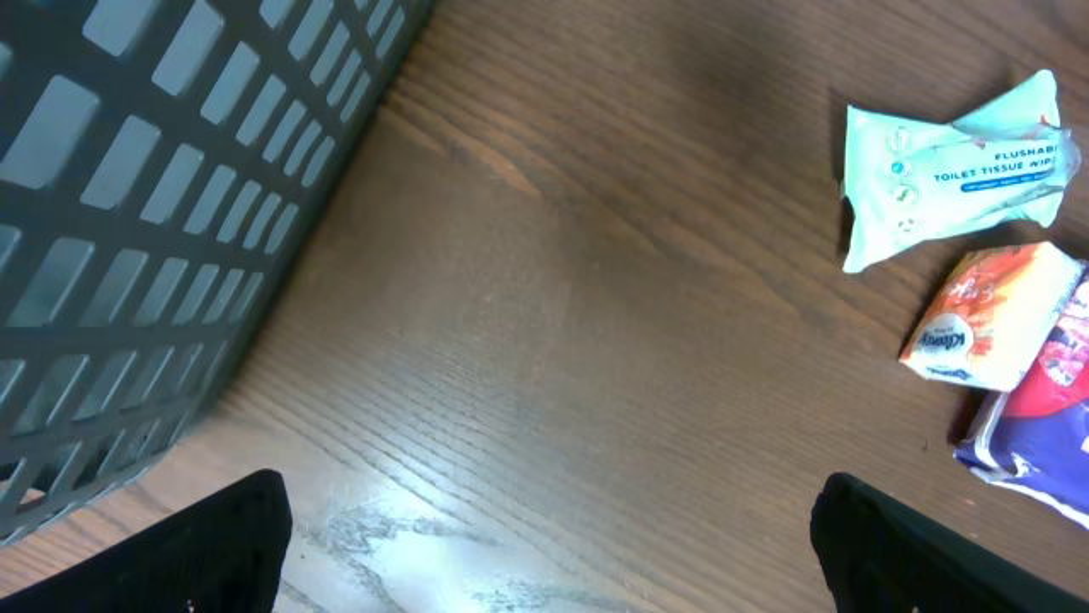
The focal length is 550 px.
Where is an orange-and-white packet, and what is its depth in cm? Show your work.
Pixel: (992, 314)
Opposite edges: (952, 382), (1034, 244)
Apparent size = sqrt((1034 - 952)^2 + (382 - 244)^2) = 161 px
Actual size: about 7.6 cm
Depth = focal length * actual size / apparent size = 550 * 7.6 / 161 = 26.0 cm
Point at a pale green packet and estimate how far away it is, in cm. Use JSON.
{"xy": [965, 176], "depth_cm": 27.4}
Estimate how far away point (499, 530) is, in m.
0.302
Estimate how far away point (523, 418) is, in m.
0.306
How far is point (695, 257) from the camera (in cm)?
31.2
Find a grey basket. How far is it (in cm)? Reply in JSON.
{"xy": [188, 104], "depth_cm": 16.2}
